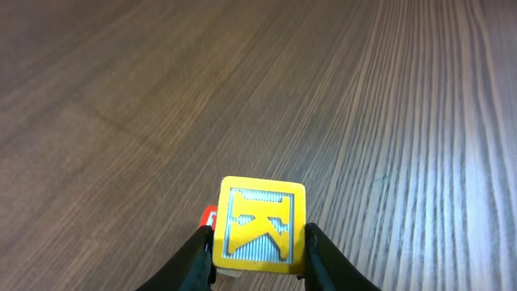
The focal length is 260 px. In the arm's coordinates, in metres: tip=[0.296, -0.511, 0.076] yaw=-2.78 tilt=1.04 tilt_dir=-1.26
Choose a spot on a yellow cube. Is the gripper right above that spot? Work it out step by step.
Yellow cube: at (262, 222)
Spot straight below the gripper: (256, 239)
Gap right in the picture ~ 0.001 m
Gap up in the picture ~ 0.003 m
Picture right, in the arm's axes = (cos(yaw), sin(yaw)) = (cos(-2.78), sin(-2.78)) = (-0.935, -0.354)
Picture up, in the arm's axes = (-sin(yaw), cos(yaw)) = (0.354, -0.935)
Move = gap right * picture right + gap up * picture up = 0.001 * (-0.935, -0.354) + 0.003 * (0.354, -0.935) = (0.000, -0.003) m
Goal = tip + move = (0.296, -0.511) + (0.000, -0.003) = (0.296, -0.514) m
Distance to move = sqrt(0.000**2 + (-0.003)**2) = 0.003 m
Lined up (within 0.02 m)? 0.003 < 0.02, so yes
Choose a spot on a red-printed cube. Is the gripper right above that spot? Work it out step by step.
Red-printed cube: at (208, 216)
Spot straight below the gripper: (256, 239)
Gap right in the picture ~ -0.023 m
Gap up in the picture ~ 0.025 m
Picture right, in the arm's axes = (cos(yaw), sin(yaw)) = (cos(-2.78), sin(-2.78)) = (-0.935, -0.354)
Picture up, in the arm's axes = (-sin(yaw), cos(yaw)) = (0.354, -0.935)
Move = gap right * picture right + gap up * picture up = -0.023 * (-0.935, -0.354) + 0.025 * (0.354, -0.935) = (0.030, -0.015) m
Goal = tip + move = (0.296, -0.511) + (0.030, -0.015) = (0.326, -0.526) m
Distance to move = sqrt(0.030**2 + (-0.015)**2) = 0.034 m
Lined up (within 0.02 m)? 0.034 >= 0.02, so no
